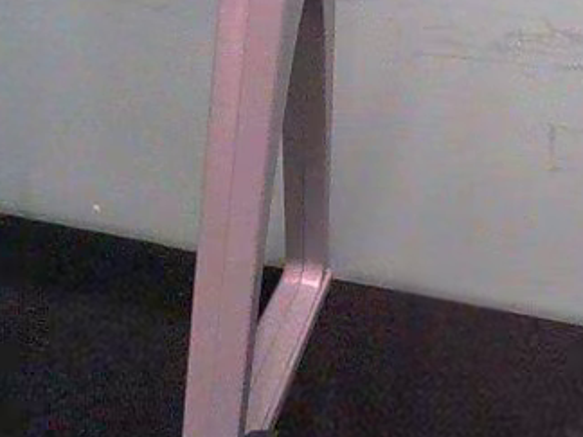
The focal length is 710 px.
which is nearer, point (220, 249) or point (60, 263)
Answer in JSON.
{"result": "point (220, 249)"}
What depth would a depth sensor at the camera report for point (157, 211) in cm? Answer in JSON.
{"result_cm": 44.2}
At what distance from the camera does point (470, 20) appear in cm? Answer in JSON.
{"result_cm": 33.5}
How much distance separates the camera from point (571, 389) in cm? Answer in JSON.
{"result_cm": 34.4}
